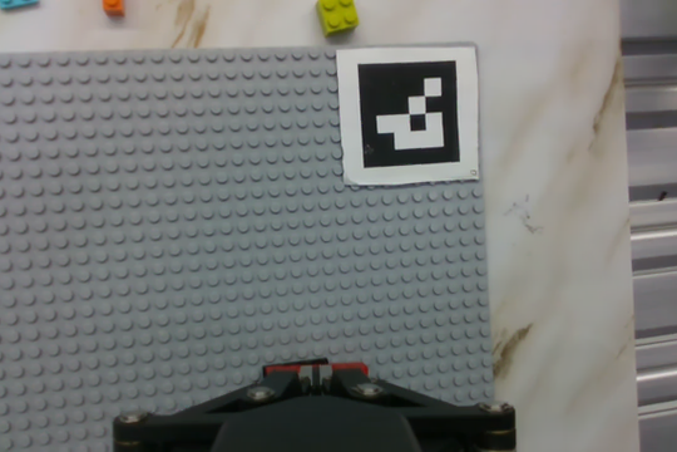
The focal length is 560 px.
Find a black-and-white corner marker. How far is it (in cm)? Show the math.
Location: (405, 86)
Edges: (406, 47), (409, 183)
Size in the image = √((409 − 406)² + (183 − 47)²) = 136 px
Real size ≈ 6.6 cm
Distance = focal length × real size ÷ size in the image = 560 × 6.6 ÷ 136 = 27.2 cm
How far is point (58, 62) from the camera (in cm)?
25.0
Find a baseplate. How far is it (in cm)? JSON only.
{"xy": [158, 252], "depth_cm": 26.2}
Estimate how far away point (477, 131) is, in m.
0.288
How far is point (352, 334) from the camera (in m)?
0.282
